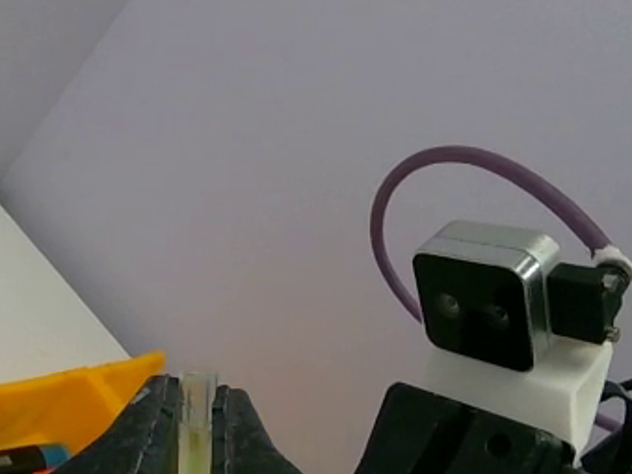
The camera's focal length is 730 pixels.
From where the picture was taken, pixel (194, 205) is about 90.3 cm away.
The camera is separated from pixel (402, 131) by 83.5 cm.
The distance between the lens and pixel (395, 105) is 83.8 cm.
